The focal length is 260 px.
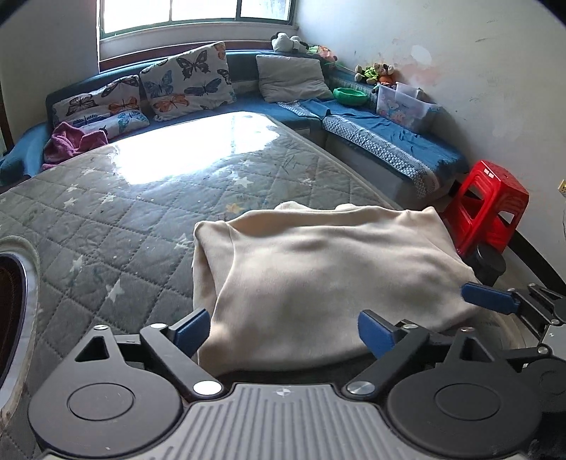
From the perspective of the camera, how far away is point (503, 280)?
122.4 centimetres

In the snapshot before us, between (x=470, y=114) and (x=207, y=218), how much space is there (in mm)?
1932

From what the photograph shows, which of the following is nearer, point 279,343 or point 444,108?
point 279,343

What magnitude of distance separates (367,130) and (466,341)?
159.0cm

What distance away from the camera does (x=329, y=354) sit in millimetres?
189

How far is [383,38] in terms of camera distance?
152.7 cm

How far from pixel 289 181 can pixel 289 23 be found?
2982 millimetres

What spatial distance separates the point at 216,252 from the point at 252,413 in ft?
0.620

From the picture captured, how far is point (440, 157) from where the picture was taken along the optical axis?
1.278 metres

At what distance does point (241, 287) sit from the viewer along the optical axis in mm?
199

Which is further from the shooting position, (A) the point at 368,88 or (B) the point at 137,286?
(A) the point at 368,88

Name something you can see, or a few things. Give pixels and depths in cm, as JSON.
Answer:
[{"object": "grey quilted star-print table cover", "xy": [117, 226], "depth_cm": 26.1}, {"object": "folded cream garment", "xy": [318, 276], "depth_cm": 22.6}]

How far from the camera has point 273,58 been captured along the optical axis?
1.625 meters

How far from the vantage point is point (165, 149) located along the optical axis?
39.2cm

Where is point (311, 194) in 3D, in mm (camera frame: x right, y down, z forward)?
(35, -72, 335)

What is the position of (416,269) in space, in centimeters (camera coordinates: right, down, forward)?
(13.7, 2.0, 24.8)

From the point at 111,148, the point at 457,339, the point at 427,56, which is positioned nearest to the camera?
the point at 457,339

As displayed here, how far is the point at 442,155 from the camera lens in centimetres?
131.4
